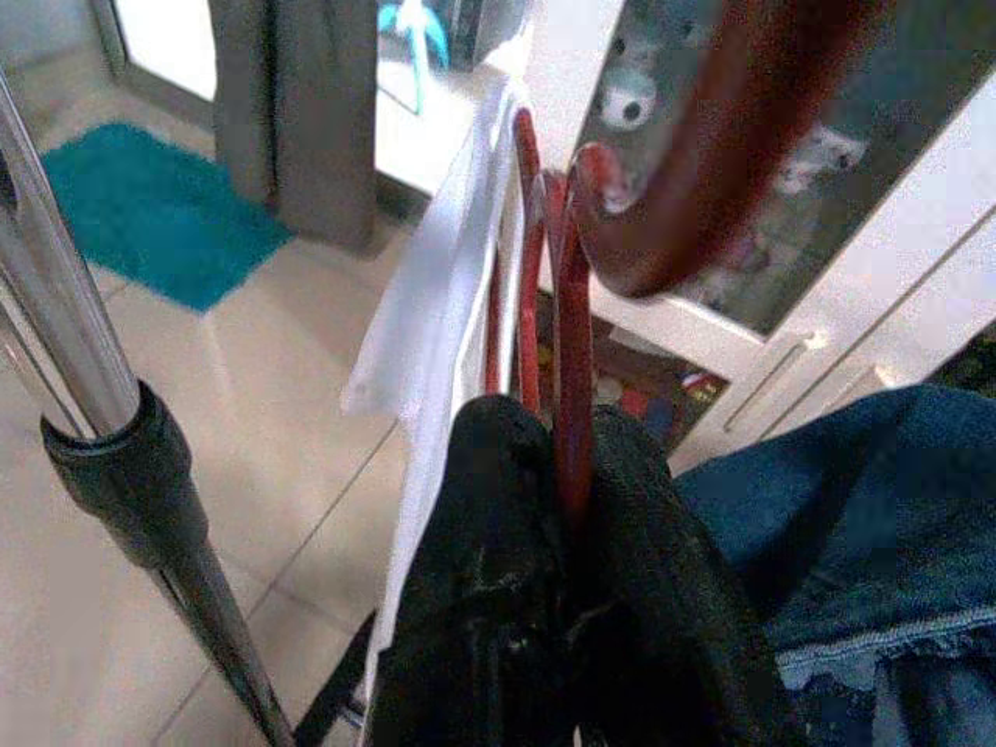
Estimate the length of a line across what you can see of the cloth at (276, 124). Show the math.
Actual size: about 26.6 cm
Endpoints: (215, 124), (372, 124)
Size in the image = 372 - 215 = 157 px
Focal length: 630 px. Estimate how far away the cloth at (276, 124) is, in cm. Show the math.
Depth = focal length * actual size / size in the image = 630 * 26.6 / 157 = 106.7 cm
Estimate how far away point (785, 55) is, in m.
0.061
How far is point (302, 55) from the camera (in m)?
0.924
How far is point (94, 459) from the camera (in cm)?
17.7
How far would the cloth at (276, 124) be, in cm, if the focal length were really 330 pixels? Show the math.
Depth = focal length * actual size / size in the image = 330 * 26.6 / 157 = 55.9 cm
